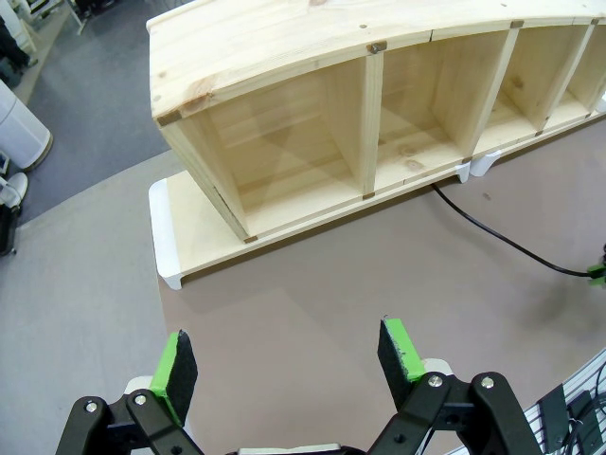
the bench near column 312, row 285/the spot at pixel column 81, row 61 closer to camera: the bench near column 312, row 285
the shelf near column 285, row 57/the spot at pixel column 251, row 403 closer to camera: the shelf near column 285, row 57
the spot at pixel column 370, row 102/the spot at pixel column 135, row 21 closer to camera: the spot at pixel column 370, row 102
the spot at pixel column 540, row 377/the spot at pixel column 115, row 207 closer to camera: the spot at pixel column 540, row 377
